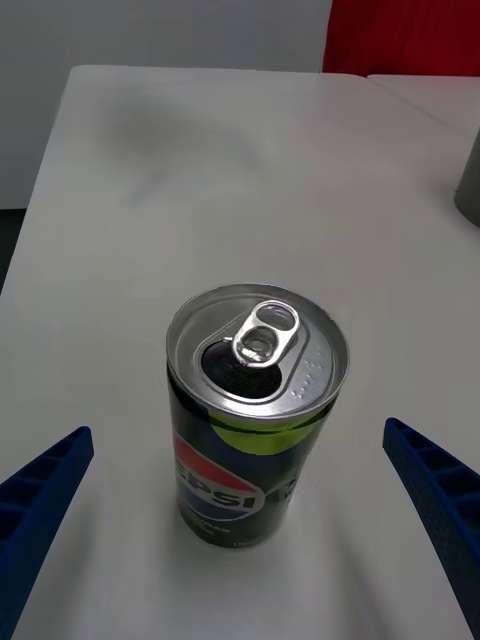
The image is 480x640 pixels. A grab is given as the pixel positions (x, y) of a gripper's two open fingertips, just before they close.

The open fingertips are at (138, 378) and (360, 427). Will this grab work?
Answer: Yes

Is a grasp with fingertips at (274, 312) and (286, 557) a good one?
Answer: Yes

